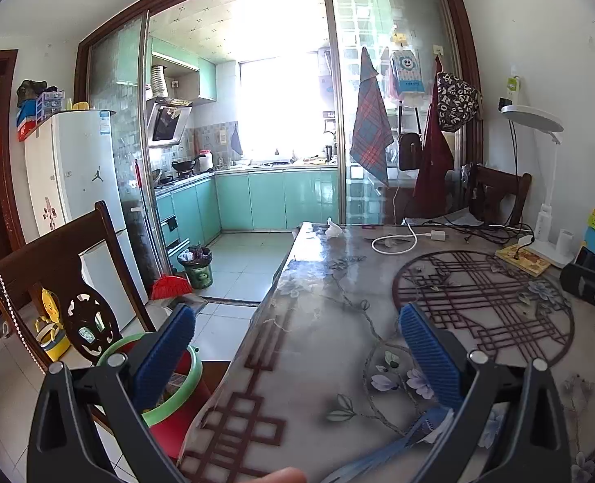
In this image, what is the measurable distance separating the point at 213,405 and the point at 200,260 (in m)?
1.683

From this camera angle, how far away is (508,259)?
19.38 inches

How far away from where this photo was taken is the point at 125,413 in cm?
4.3

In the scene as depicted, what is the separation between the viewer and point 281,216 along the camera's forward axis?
2901 millimetres

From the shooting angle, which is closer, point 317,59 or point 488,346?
point 488,346

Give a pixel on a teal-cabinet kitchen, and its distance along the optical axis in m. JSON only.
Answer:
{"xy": [260, 198], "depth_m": 2.849}

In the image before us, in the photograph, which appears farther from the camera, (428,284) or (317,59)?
(317,59)

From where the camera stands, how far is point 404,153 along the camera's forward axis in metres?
1.104

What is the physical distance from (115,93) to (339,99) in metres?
1.593

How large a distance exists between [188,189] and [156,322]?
1357 millimetres

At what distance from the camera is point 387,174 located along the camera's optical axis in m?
1.165

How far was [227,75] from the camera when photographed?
2.803 metres

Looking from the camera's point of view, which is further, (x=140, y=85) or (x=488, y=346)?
(x=140, y=85)

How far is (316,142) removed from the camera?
2.966 m

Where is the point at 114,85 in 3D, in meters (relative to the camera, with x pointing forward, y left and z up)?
(1.216, 1.359, 1.134)

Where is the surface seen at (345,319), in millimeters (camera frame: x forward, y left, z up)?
(398, -80, -129)

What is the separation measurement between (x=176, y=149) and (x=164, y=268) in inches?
73.66

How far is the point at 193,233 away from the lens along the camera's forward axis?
2425mm
